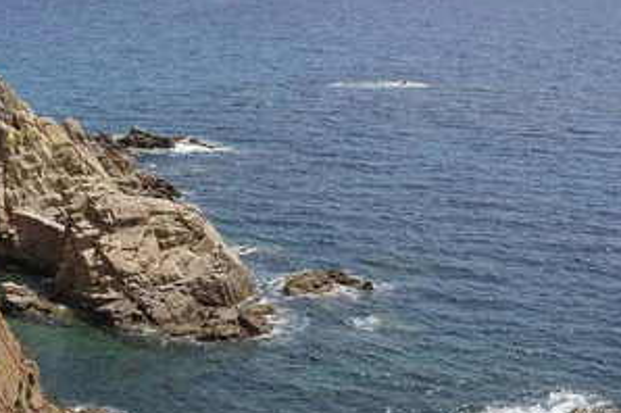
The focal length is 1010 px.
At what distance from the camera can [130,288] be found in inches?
2509

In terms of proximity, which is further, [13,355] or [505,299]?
[505,299]

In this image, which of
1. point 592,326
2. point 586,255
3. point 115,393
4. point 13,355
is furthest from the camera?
point 586,255

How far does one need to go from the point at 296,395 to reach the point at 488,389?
10404 mm

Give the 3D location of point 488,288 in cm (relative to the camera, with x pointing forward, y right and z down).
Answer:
(6918, 1192, 556)

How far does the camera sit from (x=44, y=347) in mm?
58453

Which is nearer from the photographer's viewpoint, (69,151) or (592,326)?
(592,326)

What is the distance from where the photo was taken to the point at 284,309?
65561 mm

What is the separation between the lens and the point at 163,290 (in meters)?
64.1

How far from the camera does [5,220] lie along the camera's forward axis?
231ft

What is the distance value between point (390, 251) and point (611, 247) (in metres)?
16.4

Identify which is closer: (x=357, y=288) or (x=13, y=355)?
(x=13, y=355)

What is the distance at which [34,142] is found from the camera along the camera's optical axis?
245 feet

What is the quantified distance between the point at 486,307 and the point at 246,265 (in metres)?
17.2

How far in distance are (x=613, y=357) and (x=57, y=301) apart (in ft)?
113

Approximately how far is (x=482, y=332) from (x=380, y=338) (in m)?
6.37

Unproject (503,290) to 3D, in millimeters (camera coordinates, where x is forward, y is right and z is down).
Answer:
(68934, 12840, 5679)

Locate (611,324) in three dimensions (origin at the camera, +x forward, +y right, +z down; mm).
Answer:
(63926, 18484, 7292)

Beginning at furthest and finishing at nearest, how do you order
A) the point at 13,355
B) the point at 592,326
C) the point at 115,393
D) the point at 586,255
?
the point at 586,255, the point at 592,326, the point at 115,393, the point at 13,355

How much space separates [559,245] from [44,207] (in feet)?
126

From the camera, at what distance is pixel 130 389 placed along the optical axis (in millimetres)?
54397

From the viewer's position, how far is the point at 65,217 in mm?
69767

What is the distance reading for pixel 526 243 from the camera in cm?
7808
